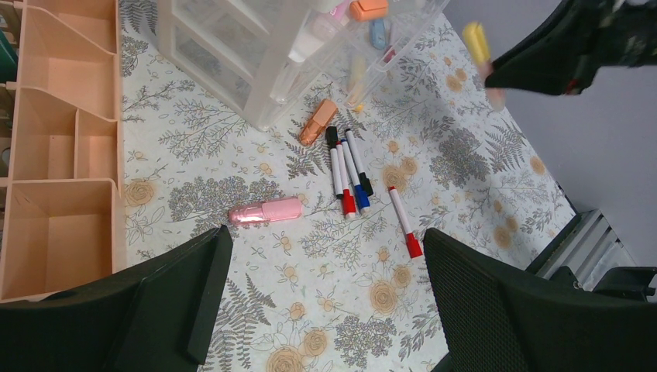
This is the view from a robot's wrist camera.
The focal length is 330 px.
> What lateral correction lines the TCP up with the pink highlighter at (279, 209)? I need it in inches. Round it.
2 in to the left
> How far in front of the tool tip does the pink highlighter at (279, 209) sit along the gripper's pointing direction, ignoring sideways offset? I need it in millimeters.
153 mm
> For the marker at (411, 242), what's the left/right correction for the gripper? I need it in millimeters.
115 mm to the right
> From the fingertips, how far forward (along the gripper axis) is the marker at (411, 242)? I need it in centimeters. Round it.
16 cm
